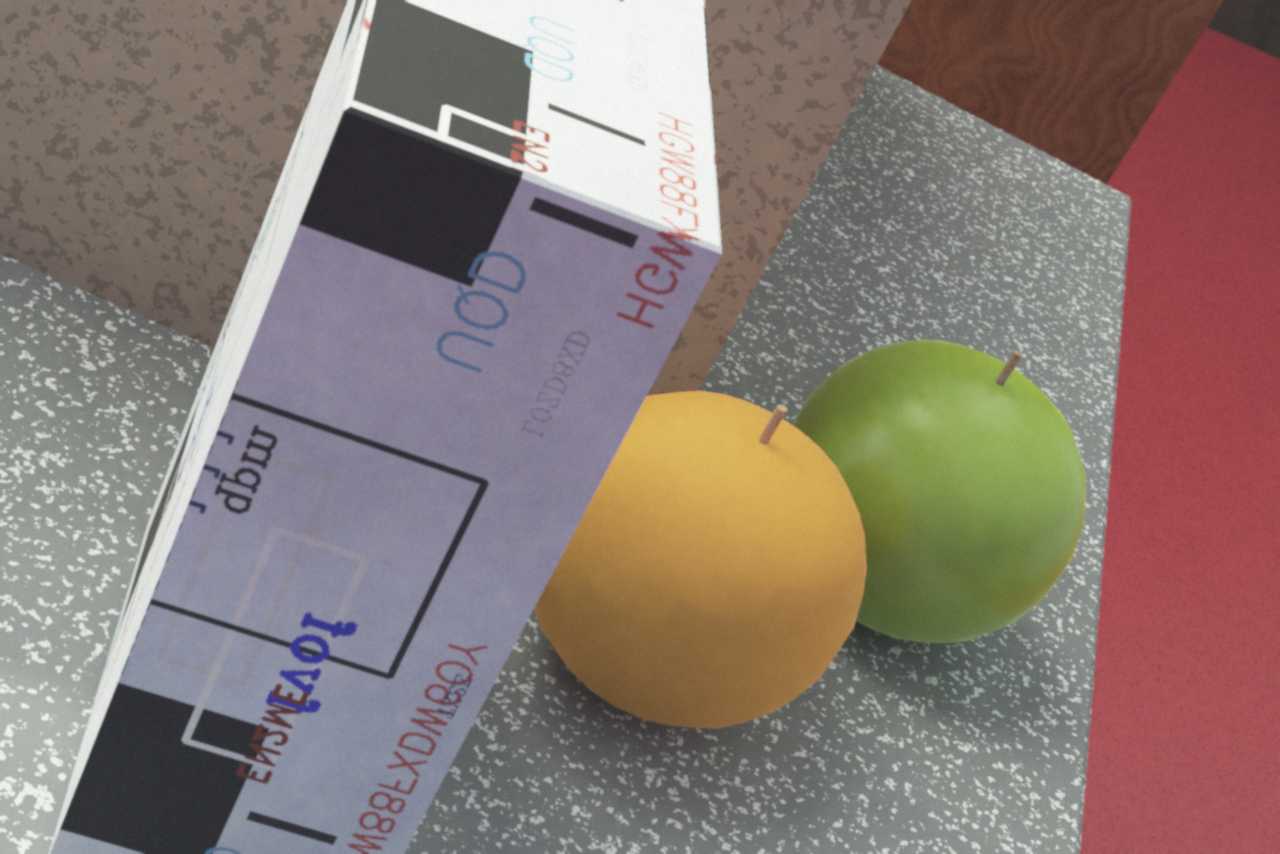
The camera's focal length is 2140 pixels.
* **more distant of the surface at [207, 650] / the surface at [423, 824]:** the surface at [423, 824]
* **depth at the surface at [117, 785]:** 398 millimeters
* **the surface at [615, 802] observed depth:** 491 millimeters
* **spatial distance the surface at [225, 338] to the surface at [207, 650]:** 82 millimeters
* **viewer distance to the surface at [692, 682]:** 481 millimeters
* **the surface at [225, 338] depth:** 437 millimeters
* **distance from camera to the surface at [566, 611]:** 486 millimeters
